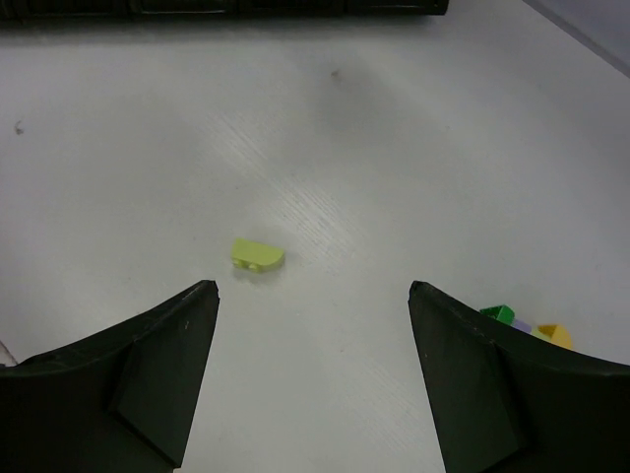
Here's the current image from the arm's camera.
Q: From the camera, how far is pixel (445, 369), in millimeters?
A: 108 millimeters from the camera.
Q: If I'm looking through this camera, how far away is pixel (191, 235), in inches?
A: The camera is 15.4 inches from pixel (191, 235).
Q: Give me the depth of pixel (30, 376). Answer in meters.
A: Looks like 0.058 meters.
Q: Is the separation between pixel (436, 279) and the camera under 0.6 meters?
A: Yes
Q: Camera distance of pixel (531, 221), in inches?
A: The camera is 16.0 inches from pixel (531, 221).
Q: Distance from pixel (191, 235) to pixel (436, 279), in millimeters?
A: Estimated: 250 millimeters.
